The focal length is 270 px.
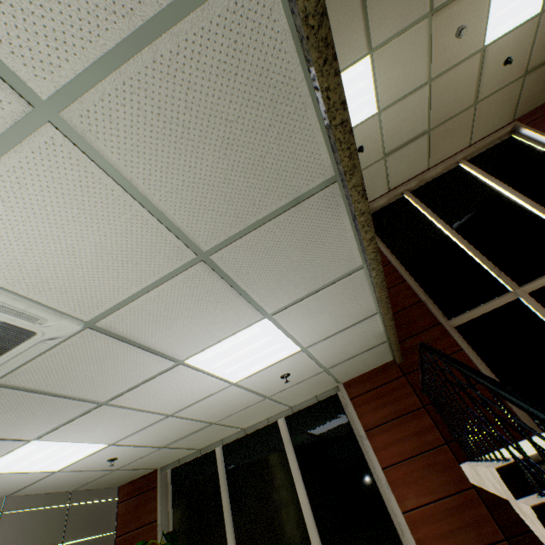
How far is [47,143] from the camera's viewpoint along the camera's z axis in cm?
112

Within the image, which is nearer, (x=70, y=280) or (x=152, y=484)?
(x=70, y=280)

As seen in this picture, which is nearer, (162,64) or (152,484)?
(162,64)

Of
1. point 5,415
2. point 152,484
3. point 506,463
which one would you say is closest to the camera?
point 506,463

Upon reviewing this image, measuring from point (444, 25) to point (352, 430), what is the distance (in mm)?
6741

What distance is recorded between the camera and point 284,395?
436cm

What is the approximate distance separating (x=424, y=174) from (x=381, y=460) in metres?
5.91

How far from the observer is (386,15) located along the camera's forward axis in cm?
407

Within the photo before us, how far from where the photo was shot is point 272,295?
2.33 metres

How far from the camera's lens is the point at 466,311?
186 inches

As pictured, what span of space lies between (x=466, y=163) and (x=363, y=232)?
614 cm

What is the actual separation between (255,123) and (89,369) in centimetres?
238

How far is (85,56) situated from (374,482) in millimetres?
5430

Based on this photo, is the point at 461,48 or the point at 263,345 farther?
the point at 461,48

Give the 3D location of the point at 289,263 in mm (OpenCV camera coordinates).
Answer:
(134, -69, 2098)

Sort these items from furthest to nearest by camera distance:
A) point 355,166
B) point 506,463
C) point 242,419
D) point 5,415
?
point 242,419, point 5,415, point 506,463, point 355,166

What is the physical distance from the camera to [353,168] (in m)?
1.53

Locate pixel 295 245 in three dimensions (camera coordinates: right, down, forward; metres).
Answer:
(0.17, -0.19, 1.97)

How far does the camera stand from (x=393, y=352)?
4141 millimetres

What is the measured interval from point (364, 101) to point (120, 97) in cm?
502

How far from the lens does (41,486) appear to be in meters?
4.18

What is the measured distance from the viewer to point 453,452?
3.74 m

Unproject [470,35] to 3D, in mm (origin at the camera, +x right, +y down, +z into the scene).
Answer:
(3338, -3998, 4594)
